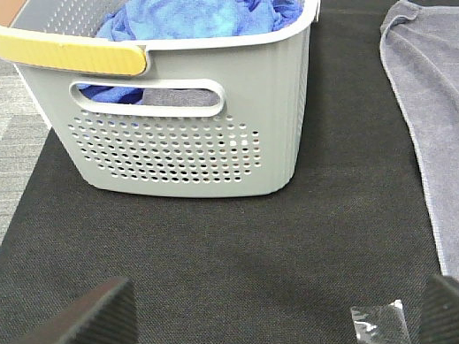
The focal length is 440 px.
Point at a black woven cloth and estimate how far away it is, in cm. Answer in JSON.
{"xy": [249, 283], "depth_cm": 39.4}
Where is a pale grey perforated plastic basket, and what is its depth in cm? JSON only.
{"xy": [233, 148], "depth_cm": 38.9}
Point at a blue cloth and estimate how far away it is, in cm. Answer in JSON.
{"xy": [143, 19], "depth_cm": 50.7}
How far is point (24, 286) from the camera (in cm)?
39.5
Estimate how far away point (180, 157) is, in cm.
40.3
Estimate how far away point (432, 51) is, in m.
0.617
